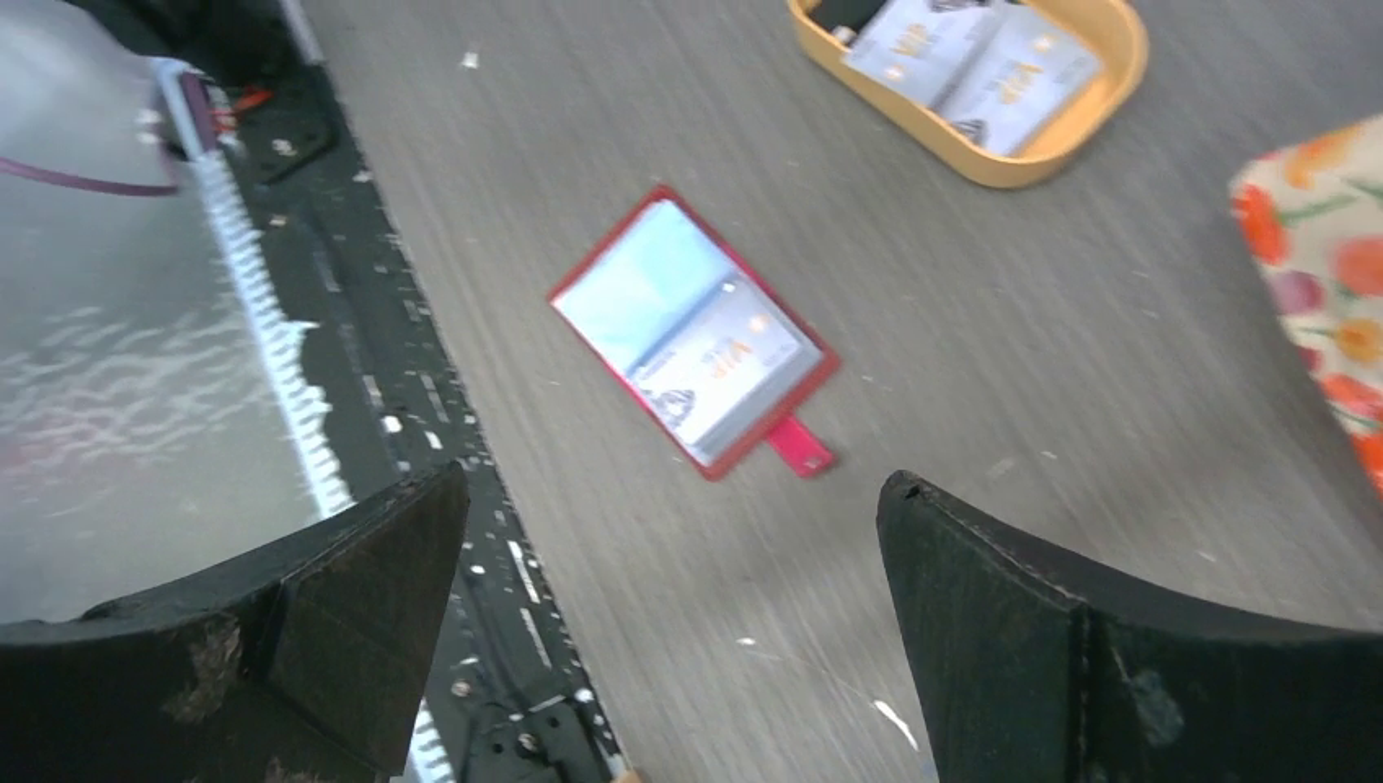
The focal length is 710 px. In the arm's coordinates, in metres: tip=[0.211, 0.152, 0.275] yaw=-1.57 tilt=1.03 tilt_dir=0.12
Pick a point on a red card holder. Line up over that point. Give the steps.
Red card holder: at (804, 452)
Spot straight below the gripper: (767, 496)
Offset right in the image ≈ 0.022 m
Offset up in the image ≈ 0.024 m
Image right, in the arm's axes = (cos(yaw), sin(yaw)) = (cos(-1.57), sin(-1.57)) = (0.001, -1.000)
Image up, in the arm's axes = (-sin(yaw), cos(yaw)) = (1.000, 0.001)
Move = offset right · image right + offset up · image up = 0.022 · (0.001, -1.000) + 0.024 · (1.000, 0.001) = (0.024, -0.022) m
New position = tip + move = (0.211, 0.152) + (0.024, -0.022) = (0.235, 0.130) m
Length of the move = √(0.024² + (-0.022)²) = 0.033 m
Lined up to begin with (within 0.02 m)? 0.033 ≥ 0.02, so no
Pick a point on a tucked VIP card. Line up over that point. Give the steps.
Tucked VIP card: at (1034, 66)
Spot straight below the gripper: (767, 496)
Offset right in the image ≈ 0.153 m
Offset up in the image ≈ 0.233 m
Image right, in the arm's axes = (cos(yaw), sin(yaw)) = (cos(-1.57), sin(-1.57)) = (0.001, -1.000)
Image up, in the arm's axes = (-sin(yaw), cos(yaw)) = (1.000, 0.001)
Move = offset right · image right + offset up · image up = 0.153 · (0.001, -1.000) + 0.233 · (1.000, 0.001) = (0.233, -0.153) m
New position = tip + move = (0.211, 0.152) + (0.233, -0.153) = (0.444, -0.001) m
Length of the move = √(0.233² + (-0.153)²) = 0.279 m
Lined up to begin with (within 0.02 m)? 0.279 ≥ 0.02, so no
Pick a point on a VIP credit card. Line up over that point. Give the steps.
VIP credit card: at (728, 358)
Spot straight below the gripper: (767, 496)
Offset right in the image ≈ -0.020 m
Offset up in the image ≈ 0.079 m
Image right, in the arm's axes = (cos(yaw), sin(yaw)) = (cos(-1.57), sin(-1.57)) = (0.001, -1.000)
Image up, in the arm's axes = (-sin(yaw), cos(yaw)) = (1.000, 0.001)
Move = offset right · image right + offset up · image up = -0.020 · (0.001, -1.000) + 0.079 · (1.000, 0.001) = (0.079, 0.020) m
New position = tip + move = (0.211, 0.152) + (0.079, 0.020) = (0.290, 0.172) m
Length of the move = √(0.079² + 0.020²) = 0.081 m
Lined up to begin with (within 0.02 m)? 0.081 ≥ 0.02, so no
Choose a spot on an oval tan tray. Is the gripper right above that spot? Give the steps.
Oval tan tray: at (1116, 36)
Spot straight below the gripper: (767, 496)
Offset right in the image ≈ 0.190 m
Offset up in the image ≈ 0.236 m
Image right, in the arm's axes = (cos(yaw), sin(yaw)) = (cos(-1.57), sin(-1.57)) = (0.001, -1.000)
Image up, in the arm's axes = (-sin(yaw), cos(yaw)) = (1.000, 0.001)
Move = offset right · image right + offset up · image up = 0.190 · (0.001, -1.000) + 0.236 · (1.000, 0.001) = (0.236, -0.190) m
New position = tip + move = (0.211, 0.152) + (0.236, -0.190) = (0.447, -0.038) m
Length of the move = √(0.236² + (-0.190)²) = 0.303 m
Lined up (within 0.02 m)? 0.303 ≥ 0.02, so no
